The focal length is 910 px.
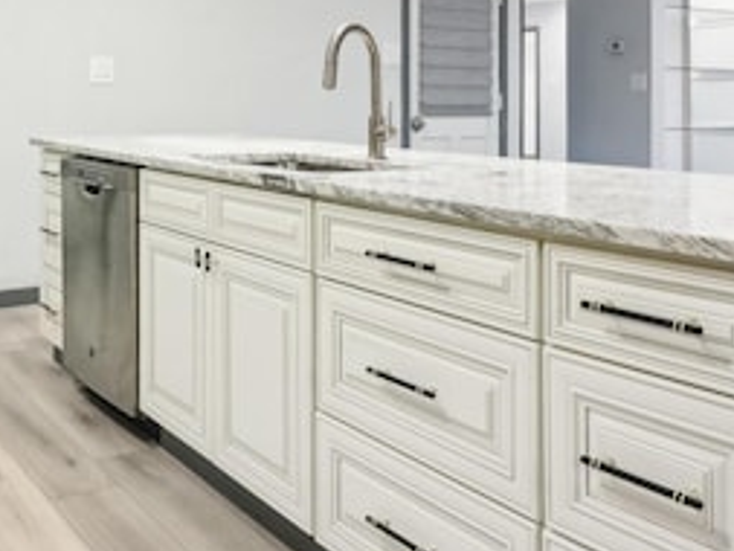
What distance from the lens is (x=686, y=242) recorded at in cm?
124

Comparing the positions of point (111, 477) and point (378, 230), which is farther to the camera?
point (111, 477)

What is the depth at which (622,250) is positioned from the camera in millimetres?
1362

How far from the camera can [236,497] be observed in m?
2.40

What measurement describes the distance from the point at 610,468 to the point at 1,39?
150 inches

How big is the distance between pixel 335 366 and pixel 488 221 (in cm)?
56

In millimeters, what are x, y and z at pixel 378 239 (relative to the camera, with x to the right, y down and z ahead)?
(17, -75, 1781)

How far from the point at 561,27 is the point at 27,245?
9.35 metres

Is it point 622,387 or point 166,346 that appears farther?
point 166,346

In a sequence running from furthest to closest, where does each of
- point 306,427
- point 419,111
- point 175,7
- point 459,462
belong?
point 419,111
point 175,7
point 306,427
point 459,462

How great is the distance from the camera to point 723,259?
121 cm

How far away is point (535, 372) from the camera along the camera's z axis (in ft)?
4.95

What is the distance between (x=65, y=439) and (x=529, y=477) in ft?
5.67

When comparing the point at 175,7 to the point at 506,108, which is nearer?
the point at 175,7

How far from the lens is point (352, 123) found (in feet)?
19.1

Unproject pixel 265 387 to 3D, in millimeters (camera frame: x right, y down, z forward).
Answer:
(-244, 254, 2166)

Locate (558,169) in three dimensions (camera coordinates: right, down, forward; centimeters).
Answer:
(45, -26, 222)

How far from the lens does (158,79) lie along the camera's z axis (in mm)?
4837

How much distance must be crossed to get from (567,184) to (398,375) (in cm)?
52

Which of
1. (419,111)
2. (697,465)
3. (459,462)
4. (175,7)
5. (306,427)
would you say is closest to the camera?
(697,465)

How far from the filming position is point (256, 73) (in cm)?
527

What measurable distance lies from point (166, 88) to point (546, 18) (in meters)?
8.53

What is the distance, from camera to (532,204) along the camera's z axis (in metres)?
1.53
